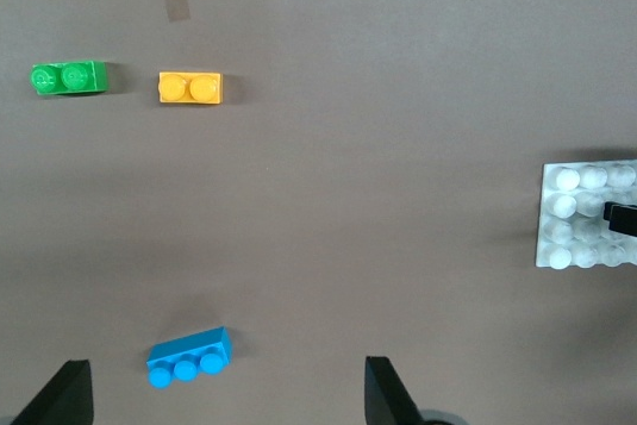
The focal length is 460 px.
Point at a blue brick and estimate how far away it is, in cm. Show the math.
Location: (187, 356)
Edge pixels: (148, 369), (231, 346)
Span in pixels = √((231 − 148)² + (369 − 346)²) = 86 px
Physical span ≈ 10.1 cm
Distance = focal length × physical span ÷ span in pixels = 460 × 10.1 ÷ 86 = 54.0 cm
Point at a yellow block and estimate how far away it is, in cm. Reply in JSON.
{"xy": [191, 87], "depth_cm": 46.7}
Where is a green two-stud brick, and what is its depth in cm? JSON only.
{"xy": [68, 79], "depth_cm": 45.5}
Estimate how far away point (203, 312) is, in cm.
57.3
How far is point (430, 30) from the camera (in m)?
0.50
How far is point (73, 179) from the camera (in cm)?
53.4
